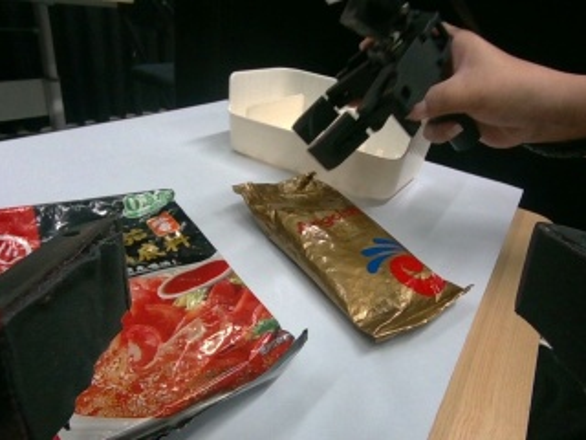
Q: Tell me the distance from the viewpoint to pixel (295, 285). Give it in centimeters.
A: 29 centimeters
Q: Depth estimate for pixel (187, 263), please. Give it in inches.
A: 10 inches
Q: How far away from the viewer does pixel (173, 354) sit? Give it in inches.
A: 7 inches
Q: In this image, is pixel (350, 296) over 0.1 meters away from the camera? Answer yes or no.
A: Yes
